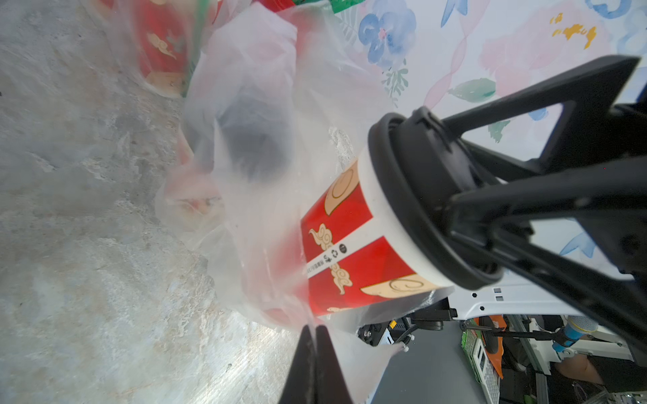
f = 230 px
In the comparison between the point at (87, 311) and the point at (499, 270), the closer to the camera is the point at (499, 270).
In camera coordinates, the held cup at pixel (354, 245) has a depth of ten centimetres.
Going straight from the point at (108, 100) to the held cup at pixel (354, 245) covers thirty-five centimetres.
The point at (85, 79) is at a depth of twenty-seven centimetres.
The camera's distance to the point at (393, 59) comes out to fifty-eight centimetres.
